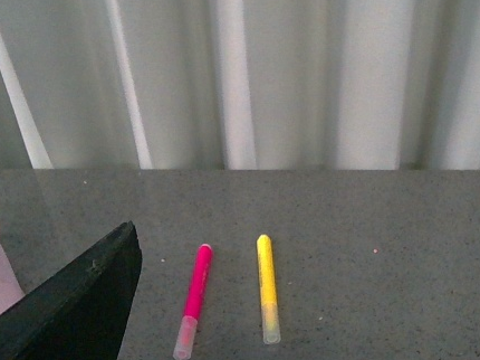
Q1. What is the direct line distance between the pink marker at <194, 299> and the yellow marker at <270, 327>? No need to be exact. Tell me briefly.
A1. Straight line: 8 cm.

